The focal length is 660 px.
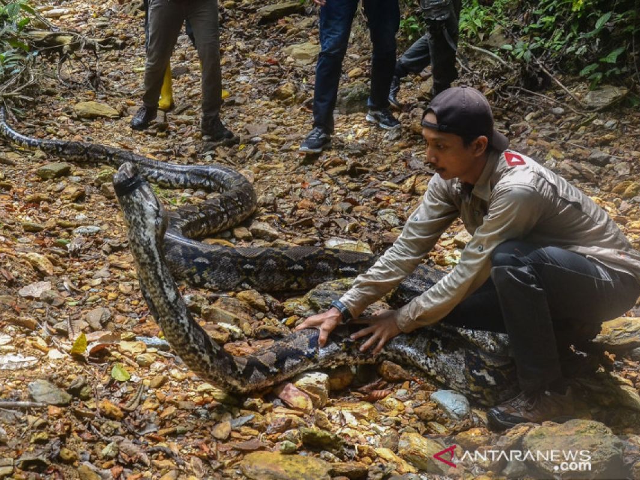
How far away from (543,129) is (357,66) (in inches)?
164

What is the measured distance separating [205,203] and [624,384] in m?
4.52

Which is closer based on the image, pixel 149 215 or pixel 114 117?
pixel 149 215

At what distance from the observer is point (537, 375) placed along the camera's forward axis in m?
3.84

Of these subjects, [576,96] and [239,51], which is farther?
[239,51]

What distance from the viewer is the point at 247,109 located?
419 inches

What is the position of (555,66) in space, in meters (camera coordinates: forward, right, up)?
(9.07, 3.25, 2.38)

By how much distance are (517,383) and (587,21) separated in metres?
6.68

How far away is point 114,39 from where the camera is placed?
14.1 m

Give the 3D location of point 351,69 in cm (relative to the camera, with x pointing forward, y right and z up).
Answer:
(1141, 55, 296)

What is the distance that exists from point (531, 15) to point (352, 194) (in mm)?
4529

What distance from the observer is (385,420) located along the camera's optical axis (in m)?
4.11

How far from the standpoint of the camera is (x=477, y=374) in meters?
4.25

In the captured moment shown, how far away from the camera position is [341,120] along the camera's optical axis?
974 cm

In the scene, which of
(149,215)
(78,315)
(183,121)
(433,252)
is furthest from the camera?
(183,121)

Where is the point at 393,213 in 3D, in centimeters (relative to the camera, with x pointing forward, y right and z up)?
(718, 80, 29)

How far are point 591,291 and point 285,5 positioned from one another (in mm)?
11729

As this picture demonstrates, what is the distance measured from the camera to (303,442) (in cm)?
369

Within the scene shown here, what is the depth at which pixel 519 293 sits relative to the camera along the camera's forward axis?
12.0 feet

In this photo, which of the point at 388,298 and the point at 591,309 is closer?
the point at 591,309

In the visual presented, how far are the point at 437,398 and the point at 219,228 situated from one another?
11.7ft

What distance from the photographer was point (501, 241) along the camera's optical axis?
372 centimetres

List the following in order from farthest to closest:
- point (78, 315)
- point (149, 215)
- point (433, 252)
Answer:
1. point (433, 252)
2. point (78, 315)
3. point (149, 215)
